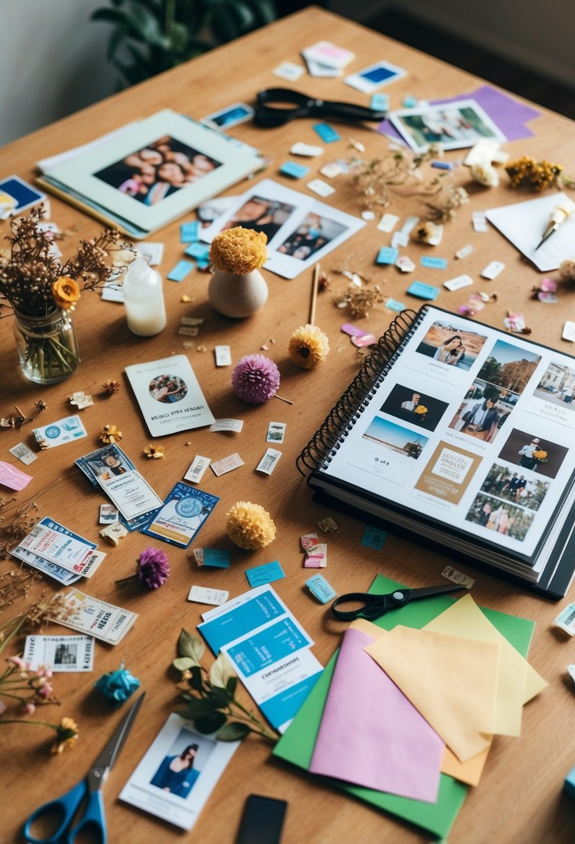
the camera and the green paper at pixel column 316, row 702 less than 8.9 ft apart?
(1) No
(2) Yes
(2) Yes

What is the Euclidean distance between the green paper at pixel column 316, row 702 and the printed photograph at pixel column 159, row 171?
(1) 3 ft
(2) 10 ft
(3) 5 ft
(1) 3 ft

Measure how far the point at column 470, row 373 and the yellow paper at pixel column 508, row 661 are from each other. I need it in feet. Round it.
1 ft

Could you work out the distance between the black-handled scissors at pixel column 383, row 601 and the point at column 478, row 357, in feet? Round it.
1 ft

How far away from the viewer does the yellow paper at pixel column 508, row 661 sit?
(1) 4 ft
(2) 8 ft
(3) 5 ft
(1) 4 ft

